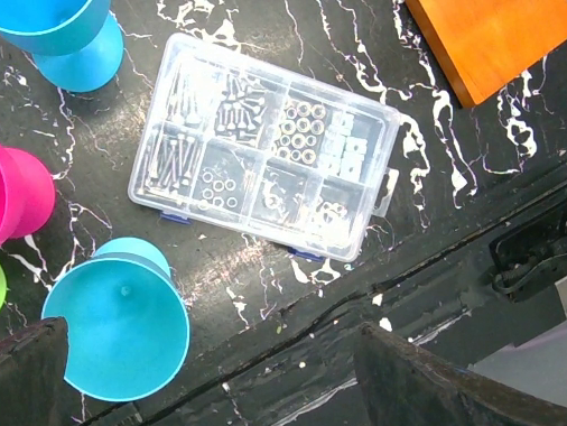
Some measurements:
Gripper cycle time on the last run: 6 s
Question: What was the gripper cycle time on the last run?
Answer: 6 s

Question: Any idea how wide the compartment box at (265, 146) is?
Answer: Approximately 13 cm.

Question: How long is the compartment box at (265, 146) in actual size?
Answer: About 20 cm, I think.

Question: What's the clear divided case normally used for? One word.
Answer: Storage

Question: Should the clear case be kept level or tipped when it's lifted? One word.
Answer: Level

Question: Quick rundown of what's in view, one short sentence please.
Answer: A clear case of screws and nuts, two blue cups, a pink cup, part of something green and an orange-brown wooden piece sit on a dark marbled surface.

